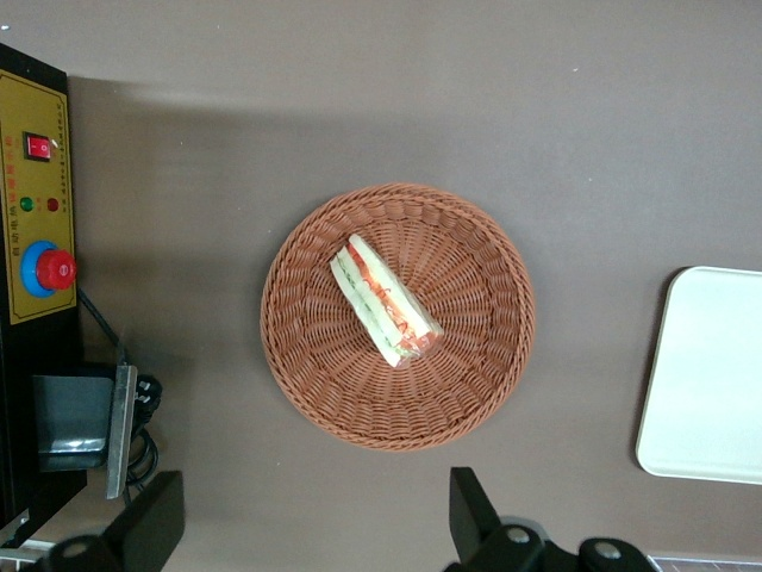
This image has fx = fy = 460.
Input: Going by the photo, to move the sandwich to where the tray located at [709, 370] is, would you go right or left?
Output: Right
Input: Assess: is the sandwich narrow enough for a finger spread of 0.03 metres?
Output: No
